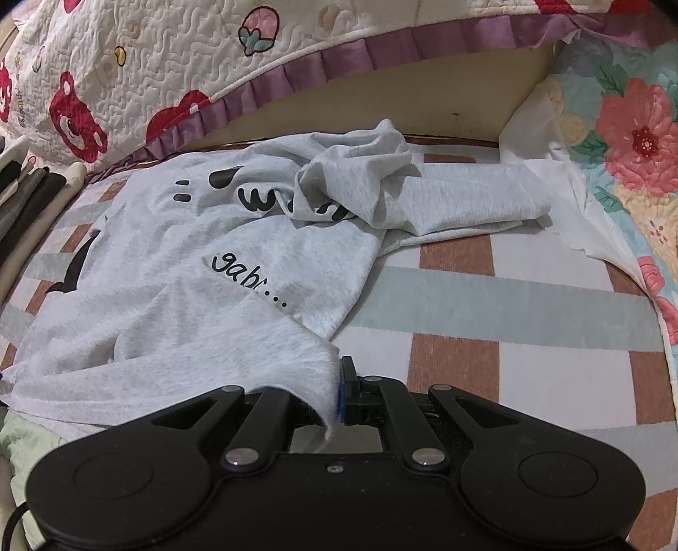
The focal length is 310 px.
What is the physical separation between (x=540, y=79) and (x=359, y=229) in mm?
335

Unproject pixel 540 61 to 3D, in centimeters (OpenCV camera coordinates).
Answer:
(26.1, -29.4, 25.0)

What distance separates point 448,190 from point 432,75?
0.602 ft

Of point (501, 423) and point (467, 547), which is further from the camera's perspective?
point (501, 423)

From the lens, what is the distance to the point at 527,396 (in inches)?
7.60

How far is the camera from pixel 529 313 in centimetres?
23.1

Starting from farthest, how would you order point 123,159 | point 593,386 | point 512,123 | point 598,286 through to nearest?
point 123,159, point 512,123, point 598,286, point 593,386

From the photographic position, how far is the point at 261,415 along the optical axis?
7.3 centimetres

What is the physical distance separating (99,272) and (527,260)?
1.622 ft

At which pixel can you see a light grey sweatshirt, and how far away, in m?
(237, 271), 0.281 m

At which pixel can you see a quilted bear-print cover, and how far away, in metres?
[170, 68], 0.367 metres

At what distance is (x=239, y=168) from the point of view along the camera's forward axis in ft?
1.102

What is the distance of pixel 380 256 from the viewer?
11.26 inches

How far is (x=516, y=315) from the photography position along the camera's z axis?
0.764 ft

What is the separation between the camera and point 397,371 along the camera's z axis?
22.1 cm

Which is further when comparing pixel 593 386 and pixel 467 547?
pixel 593 386

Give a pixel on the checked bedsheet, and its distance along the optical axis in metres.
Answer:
(530, 305), 0.235 metres

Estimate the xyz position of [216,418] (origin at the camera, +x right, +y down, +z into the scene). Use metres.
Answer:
(-0.030, 0.031, 0.070)

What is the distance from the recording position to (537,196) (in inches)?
10.90

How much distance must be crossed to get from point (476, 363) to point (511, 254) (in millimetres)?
123

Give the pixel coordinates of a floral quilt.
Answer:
(627, 161)
